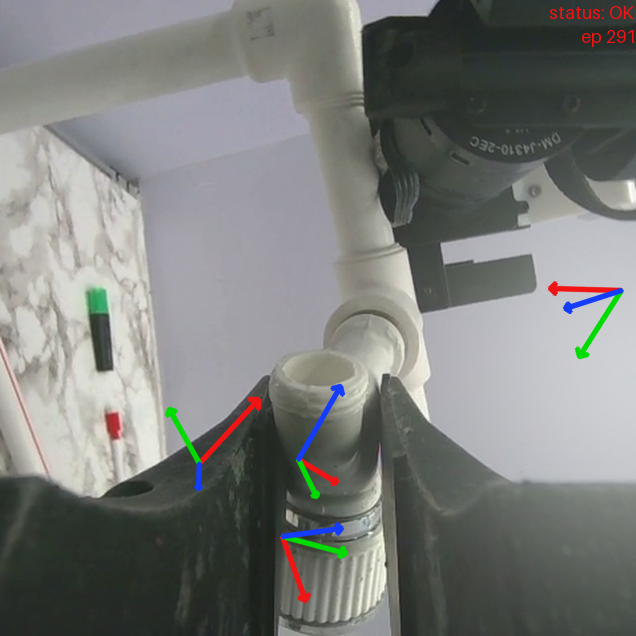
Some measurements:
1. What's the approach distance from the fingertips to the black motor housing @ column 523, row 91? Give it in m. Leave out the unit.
0.063
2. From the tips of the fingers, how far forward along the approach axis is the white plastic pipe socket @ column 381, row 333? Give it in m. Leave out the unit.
0.037
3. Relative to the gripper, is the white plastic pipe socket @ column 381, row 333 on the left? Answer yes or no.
No
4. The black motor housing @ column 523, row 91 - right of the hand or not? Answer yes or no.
Yes
